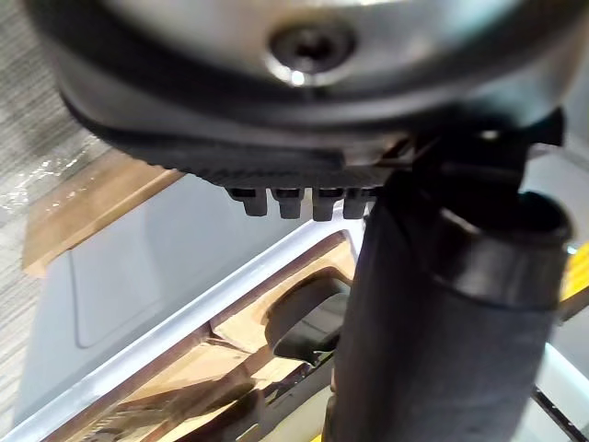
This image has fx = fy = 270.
farther item, point (116, 203) vs point (67, 88) ... point (116, 203)
point (191, 165) camera depth ... 0.065 m
measured depth of point (352, 205) ... 0.115 m
distance between point (67, 88) and point (116, 203) ... 0.602 m
